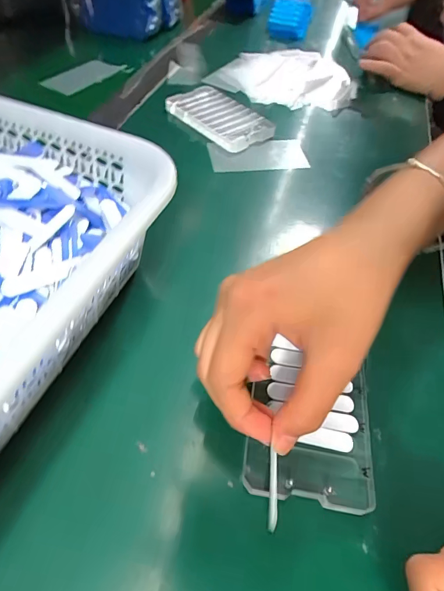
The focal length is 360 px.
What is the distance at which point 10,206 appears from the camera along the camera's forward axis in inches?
9.26

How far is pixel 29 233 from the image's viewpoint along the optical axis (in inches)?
9.25

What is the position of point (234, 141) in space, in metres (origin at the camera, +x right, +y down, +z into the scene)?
(0.014, -0.168, 0.394)

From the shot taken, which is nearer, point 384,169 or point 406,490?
point 406,490

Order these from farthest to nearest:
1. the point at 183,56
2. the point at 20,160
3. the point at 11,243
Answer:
the point at 183,56 > the point at 20,160 > the point at 11,243

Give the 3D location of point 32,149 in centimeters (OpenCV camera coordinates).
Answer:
(-14.2, -11.0, 26.9)

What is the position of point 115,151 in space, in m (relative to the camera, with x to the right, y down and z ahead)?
(-0.074, -0.099, 0.249)

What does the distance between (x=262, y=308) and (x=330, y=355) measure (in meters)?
0.037

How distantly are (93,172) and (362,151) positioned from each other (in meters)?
0.311

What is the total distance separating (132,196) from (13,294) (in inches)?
4.07

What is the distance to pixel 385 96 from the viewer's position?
500mm

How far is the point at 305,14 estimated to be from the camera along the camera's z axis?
65.1cm

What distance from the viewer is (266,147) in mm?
403

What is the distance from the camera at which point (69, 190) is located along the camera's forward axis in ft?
0.831

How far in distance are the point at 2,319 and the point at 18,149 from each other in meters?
0.143

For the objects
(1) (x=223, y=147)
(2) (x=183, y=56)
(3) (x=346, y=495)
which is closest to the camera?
(3) (x=346, y=495)

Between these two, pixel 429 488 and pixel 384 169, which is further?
pixel 384 169

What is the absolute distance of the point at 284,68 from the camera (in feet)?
1.822

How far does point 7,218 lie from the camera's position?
0.766 feet

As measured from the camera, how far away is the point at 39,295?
0.719 ft

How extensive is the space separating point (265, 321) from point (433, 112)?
0.499 m

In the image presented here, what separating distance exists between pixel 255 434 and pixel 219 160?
0.975 feet
